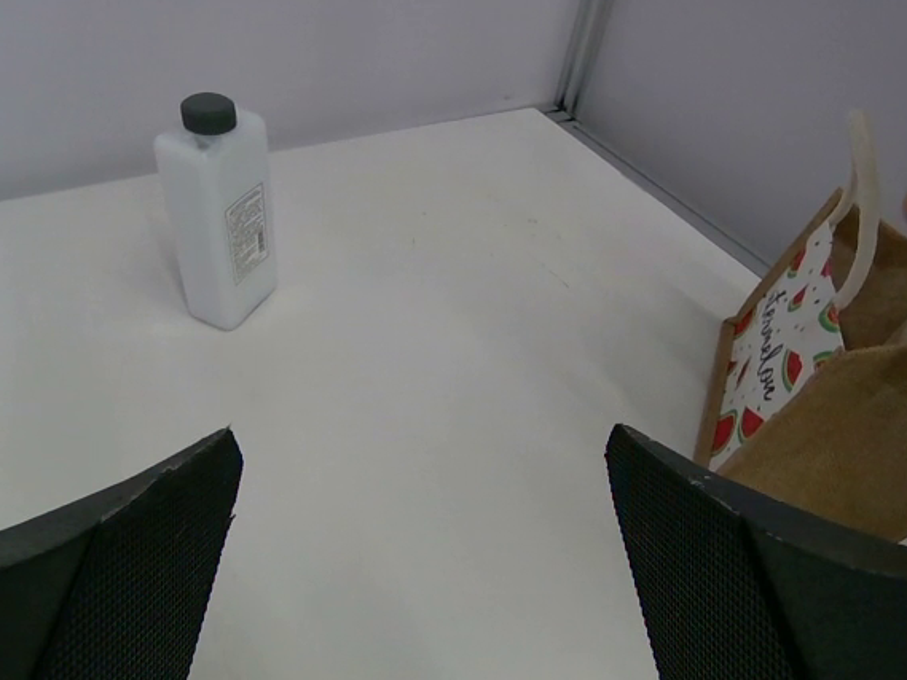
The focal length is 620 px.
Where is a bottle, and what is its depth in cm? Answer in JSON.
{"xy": [212, 161], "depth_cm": 41.2}
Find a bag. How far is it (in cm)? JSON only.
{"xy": [818, 411], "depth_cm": 39.2}
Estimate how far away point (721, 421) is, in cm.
48.3
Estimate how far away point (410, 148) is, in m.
0.753
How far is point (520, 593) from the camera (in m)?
0.400
